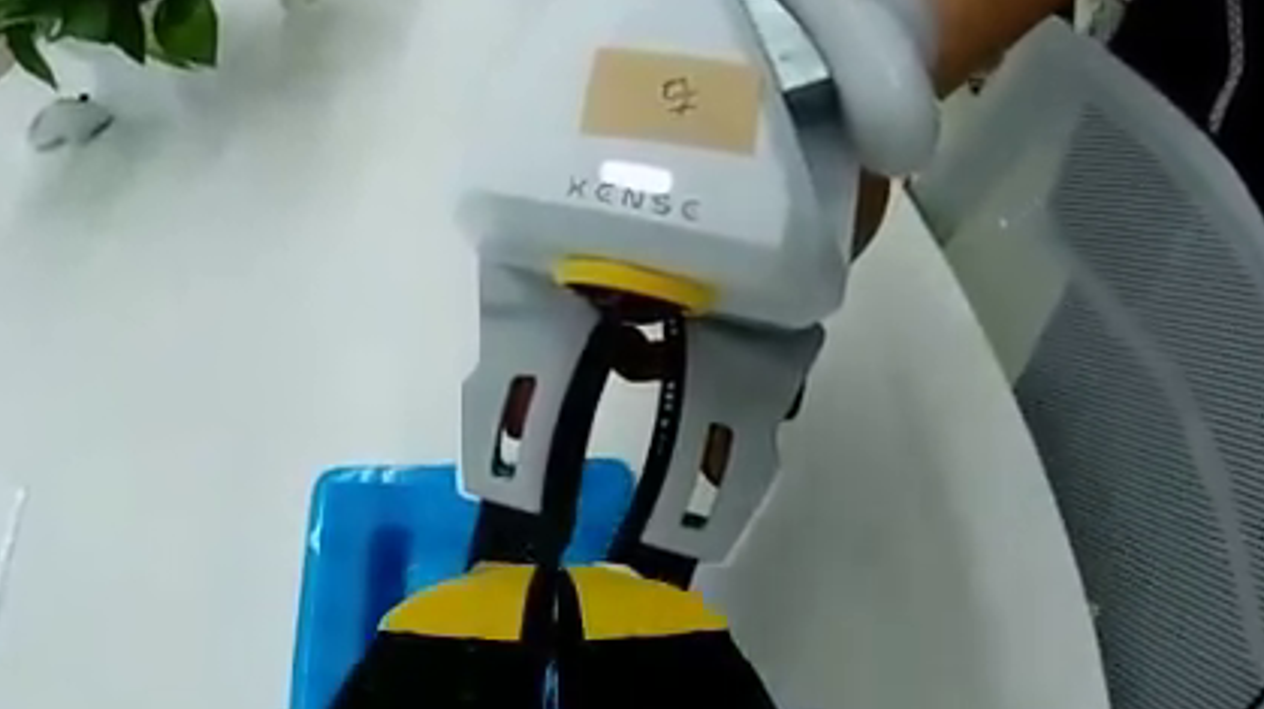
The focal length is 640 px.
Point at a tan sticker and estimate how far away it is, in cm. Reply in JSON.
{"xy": [644, 95], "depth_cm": 8.7}
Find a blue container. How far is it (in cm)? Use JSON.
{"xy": [390, 532], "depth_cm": 25.4}
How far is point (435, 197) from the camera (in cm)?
41.1
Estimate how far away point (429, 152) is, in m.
0.445
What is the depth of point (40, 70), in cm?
41.2
